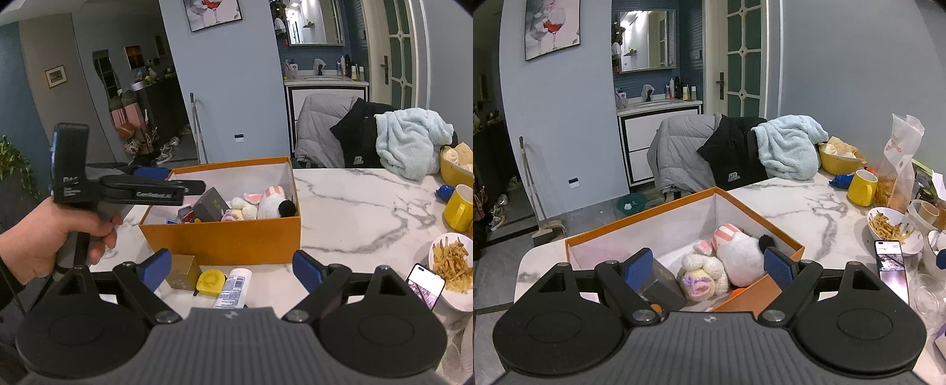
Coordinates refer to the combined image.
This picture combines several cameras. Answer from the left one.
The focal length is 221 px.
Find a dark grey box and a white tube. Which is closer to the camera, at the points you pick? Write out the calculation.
Dark grey box: pixel (211, 203), depth ≈ 44.4 cm
White tube: pixel (233, 286), depth ≈ 34.1 cm
Compare the depths: 34.1 < 44.4
Closer: white tube
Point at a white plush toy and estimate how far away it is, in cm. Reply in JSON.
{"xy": [270, 203], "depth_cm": 42.0}
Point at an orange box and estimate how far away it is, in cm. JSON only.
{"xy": [225, 243], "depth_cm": 36.5}
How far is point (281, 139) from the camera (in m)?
2.03
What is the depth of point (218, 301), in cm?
32.0
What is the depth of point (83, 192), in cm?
15.4
